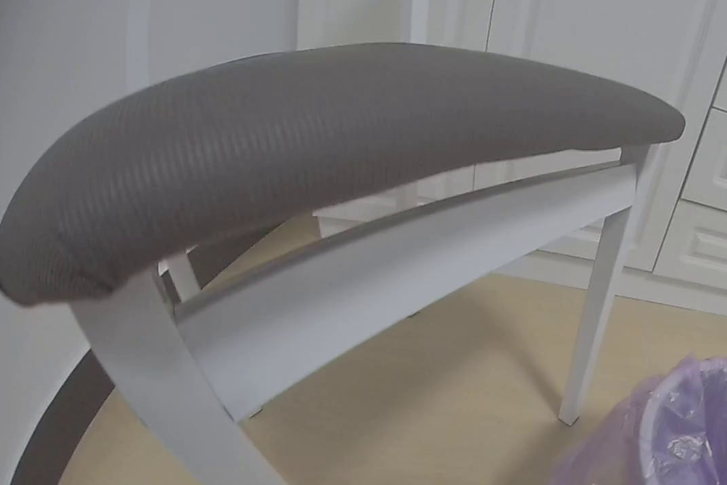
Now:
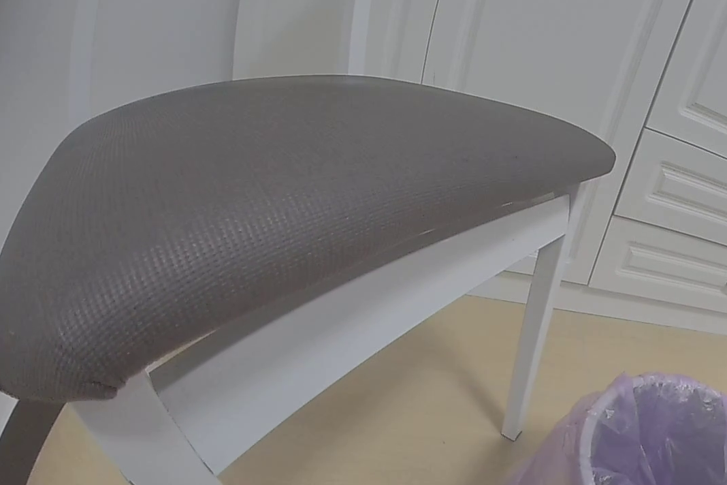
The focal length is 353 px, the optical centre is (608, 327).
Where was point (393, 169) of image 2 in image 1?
[444, 90]
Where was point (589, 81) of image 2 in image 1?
[652, 59]
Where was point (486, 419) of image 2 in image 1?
[543, 402]
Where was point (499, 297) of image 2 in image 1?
[561, 282]
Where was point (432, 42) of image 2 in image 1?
[492, 25]
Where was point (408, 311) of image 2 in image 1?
[460, 265]
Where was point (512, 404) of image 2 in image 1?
[571, 389]
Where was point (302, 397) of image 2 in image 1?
[335, 345]
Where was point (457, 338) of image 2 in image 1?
[518, 321]
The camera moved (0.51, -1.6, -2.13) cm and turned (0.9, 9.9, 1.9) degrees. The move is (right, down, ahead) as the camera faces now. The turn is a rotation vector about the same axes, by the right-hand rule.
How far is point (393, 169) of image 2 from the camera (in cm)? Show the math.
Same point in image 1: (444, 90)
Lens distortion: too large to triangulate
Depth by eye ≈ 10.2 cm
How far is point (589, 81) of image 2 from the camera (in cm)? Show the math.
Same point in image 1: (652, 59)
Lens distortion: too large to triangulate
Depth by eye ≈ 53.3 cm
